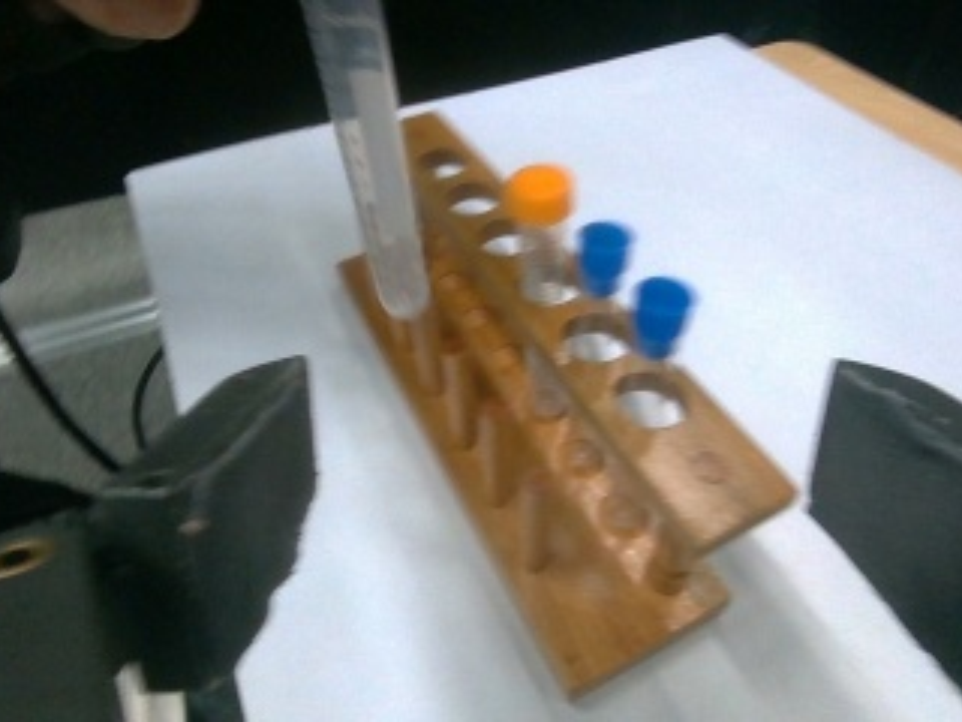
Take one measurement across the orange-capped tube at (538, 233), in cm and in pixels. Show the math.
Real size ≈ 4.6 cm
Opposite edges: (537, 166), (541, 302)
Size in pixels = √((541 − 537)² + (302 − 166)²) = 136 px
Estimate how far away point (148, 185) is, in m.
0.425
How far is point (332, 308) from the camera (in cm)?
34.9
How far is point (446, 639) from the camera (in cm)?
23.5
